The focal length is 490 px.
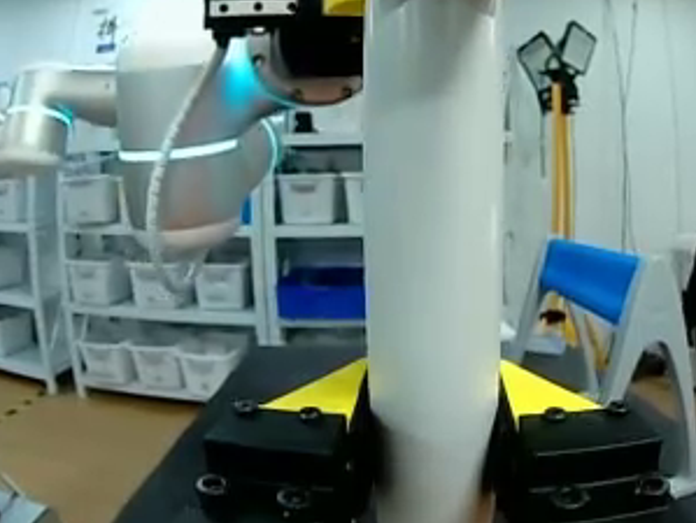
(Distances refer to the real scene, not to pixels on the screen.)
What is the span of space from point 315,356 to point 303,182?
1336 mm

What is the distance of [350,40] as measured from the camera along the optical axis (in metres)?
0.205

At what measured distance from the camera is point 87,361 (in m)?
2.392

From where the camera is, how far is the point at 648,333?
1.221 ft

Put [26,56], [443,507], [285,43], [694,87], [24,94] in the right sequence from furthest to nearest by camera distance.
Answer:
[26,56], [694,87], [24,94], [285,43], [443,507]

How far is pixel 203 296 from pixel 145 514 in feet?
6.505

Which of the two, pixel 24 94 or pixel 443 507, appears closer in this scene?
pixel 443 507

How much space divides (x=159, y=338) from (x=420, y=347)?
270.1 centimetres

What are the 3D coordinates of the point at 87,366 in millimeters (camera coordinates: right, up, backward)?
(-1447, -613, -2401)

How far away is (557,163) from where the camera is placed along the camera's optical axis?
205.0 cm

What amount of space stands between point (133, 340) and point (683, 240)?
3197mm

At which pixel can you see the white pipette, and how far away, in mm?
(441, 226), 78 mm

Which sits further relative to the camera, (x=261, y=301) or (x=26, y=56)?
(x=26, y=56)

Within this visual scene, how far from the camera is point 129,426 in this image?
7.132 feet

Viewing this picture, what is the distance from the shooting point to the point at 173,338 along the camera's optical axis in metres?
2.528

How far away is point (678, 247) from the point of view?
241.2 cm

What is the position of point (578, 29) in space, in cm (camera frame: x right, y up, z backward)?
(96.0, 97.9, -174.5)

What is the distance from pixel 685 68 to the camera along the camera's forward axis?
2.453m
